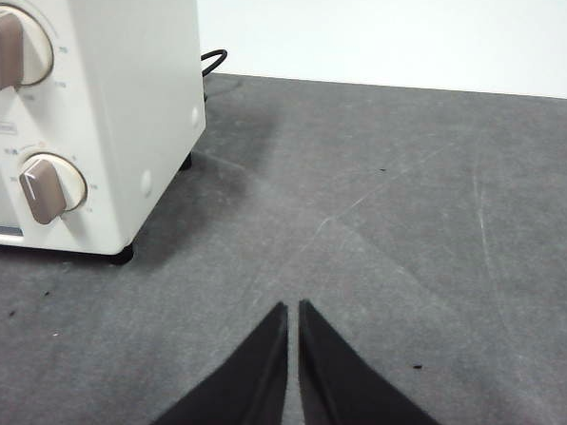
depth offset the spot at pixel (221,317) relative to the spot at pixel (331,394) (cm) ... 19.5
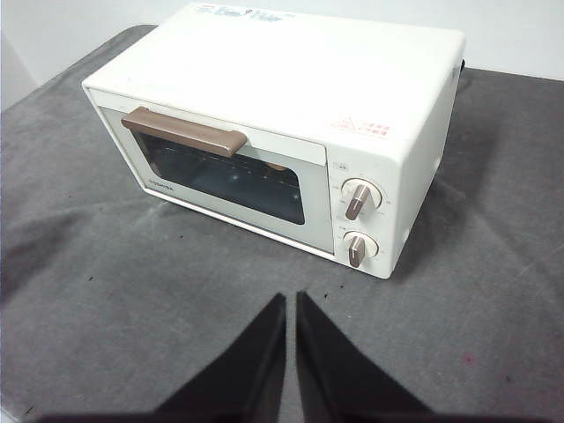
depth offset the spot at pixel (438,160) relative to the spot at pixel (411,100) (cm) ... 15.4
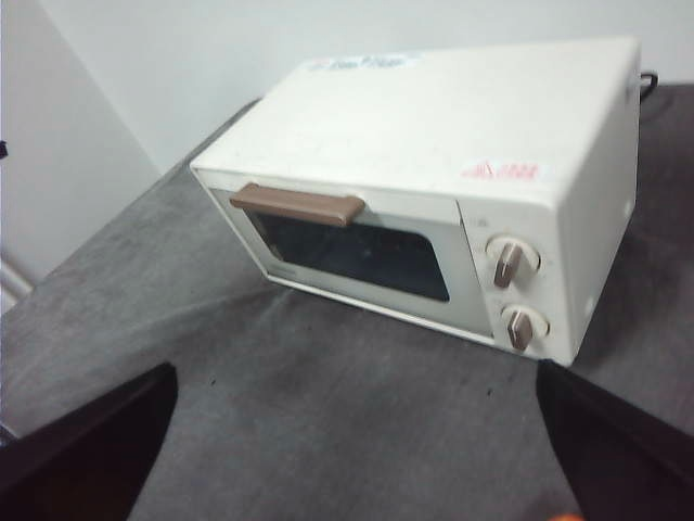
depth offset the spot at pixel (500,337) relative to the spot at pixel (613,402) (cm) ... 31.8
